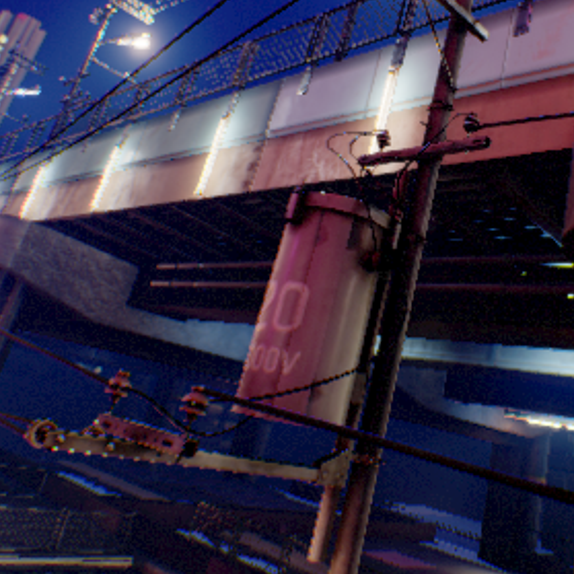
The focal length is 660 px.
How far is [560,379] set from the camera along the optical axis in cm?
1743

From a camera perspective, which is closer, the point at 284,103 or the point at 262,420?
the point at 284,103

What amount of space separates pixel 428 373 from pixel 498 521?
12990mm

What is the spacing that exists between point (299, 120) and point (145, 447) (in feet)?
29.6

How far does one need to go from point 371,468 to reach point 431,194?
2.32m

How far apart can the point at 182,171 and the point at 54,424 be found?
1170cm

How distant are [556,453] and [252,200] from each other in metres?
42.9

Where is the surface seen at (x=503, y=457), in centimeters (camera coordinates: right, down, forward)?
(1307, 997, 4026)

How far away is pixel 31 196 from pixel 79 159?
8.23ft

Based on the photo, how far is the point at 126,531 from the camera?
2849 cm

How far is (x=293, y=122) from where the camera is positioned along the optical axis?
12.5 m

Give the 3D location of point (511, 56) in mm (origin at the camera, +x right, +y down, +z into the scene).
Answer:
(3192, -3299, 8666)

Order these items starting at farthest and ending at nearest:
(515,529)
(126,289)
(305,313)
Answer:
1. (515,529)
2. (126,289)
3. (305,313)

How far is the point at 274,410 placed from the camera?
353 centimetres

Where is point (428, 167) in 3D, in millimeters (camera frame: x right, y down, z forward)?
(1302, -1100, 5868)

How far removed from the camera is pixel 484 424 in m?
35.1

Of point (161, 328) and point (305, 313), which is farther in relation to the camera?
point (161, 328)

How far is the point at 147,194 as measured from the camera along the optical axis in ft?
53.8

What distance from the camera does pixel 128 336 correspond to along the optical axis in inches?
974

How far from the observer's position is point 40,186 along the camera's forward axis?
22328mm

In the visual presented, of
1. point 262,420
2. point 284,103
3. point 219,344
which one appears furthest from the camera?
point 262,420

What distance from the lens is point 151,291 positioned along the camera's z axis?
22234 mm

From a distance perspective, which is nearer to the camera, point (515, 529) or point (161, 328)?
point (161, 328)
